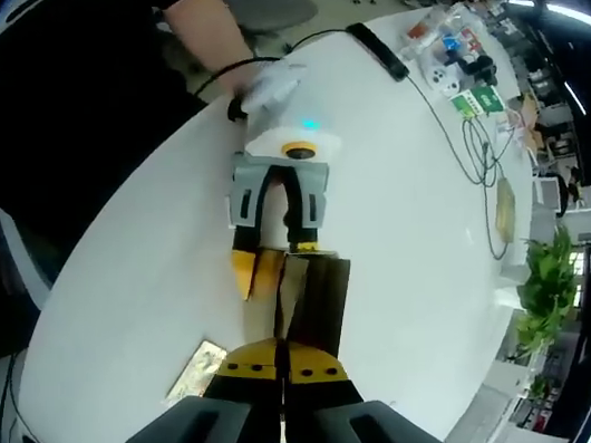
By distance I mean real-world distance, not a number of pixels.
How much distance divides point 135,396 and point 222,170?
0.325 m

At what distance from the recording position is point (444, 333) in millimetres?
411

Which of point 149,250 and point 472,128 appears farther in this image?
point 472,128

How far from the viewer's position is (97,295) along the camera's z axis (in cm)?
19.5

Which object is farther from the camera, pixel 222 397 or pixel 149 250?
pixel 149 250

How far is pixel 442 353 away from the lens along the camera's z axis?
410 millimetres

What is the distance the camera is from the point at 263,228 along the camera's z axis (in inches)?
11.06

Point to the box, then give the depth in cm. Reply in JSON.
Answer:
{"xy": [313, 288], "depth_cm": 12.0}

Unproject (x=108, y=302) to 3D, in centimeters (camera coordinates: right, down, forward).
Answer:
(-21.8, 9.3, 20.0)

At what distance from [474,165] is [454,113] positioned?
0.154 m

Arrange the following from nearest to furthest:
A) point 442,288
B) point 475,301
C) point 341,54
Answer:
point 341,54 < point 442,288 < point 475,301

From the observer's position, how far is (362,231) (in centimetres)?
33.5

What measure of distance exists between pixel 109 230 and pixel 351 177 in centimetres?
32.8

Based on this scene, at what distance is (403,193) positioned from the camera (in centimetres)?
37.4

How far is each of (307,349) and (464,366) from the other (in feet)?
2.334

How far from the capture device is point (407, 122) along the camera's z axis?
39.9 cm

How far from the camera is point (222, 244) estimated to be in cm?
26.1

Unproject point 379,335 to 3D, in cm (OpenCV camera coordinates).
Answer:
(13.9, 18.5, 33.9)

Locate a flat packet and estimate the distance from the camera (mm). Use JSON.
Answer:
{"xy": [196, 368], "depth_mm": 228}
